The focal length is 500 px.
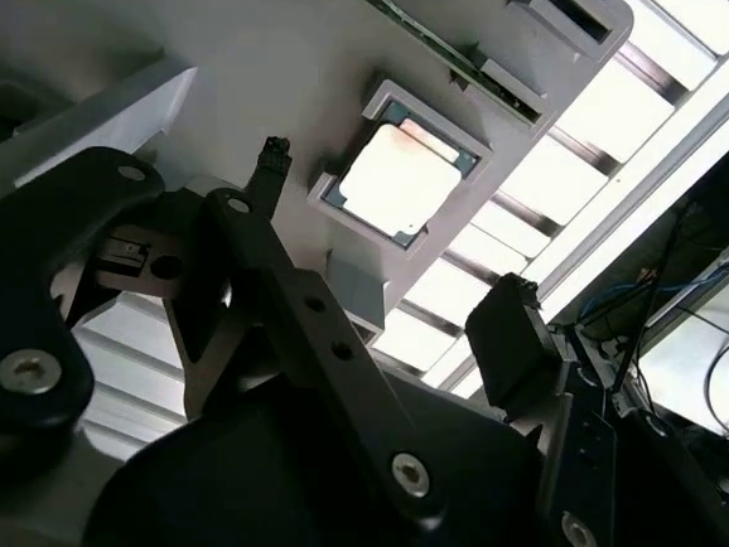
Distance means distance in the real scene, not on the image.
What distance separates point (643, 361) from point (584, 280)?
1.173 meters

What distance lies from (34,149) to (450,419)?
0.112 meters

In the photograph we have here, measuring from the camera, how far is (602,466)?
0.084 meters

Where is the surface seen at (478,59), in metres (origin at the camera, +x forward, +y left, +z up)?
(0.191, -0.044, 0.082)

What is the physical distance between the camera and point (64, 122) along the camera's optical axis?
13.0cm

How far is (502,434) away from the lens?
8.8 cm

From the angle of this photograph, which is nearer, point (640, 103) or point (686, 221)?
point (640, 103)

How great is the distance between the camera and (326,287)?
0.303 ft

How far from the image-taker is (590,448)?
87 mm

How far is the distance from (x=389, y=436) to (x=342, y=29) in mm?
177

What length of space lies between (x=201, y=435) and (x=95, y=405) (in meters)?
0.316

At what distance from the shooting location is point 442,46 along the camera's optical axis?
0.188 meters

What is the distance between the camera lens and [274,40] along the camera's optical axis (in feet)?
0.656

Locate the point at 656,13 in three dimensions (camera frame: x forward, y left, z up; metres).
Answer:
(0.200, -0.118, 0.105)

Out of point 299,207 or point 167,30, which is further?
point 299,207

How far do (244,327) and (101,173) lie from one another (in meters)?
0.040

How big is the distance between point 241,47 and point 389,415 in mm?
181

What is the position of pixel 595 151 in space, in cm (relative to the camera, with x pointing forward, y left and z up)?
(23.4, -10.8, 5.7)

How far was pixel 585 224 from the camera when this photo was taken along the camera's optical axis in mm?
253

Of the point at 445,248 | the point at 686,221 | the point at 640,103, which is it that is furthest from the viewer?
the point at 686,221

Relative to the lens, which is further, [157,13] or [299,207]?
[299,207]

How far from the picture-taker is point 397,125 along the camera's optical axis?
20.7cm

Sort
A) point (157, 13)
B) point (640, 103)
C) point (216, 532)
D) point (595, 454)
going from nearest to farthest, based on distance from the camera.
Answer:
point (216, 532) < point (595, 454) < point (157, 13) < point (640, 103)
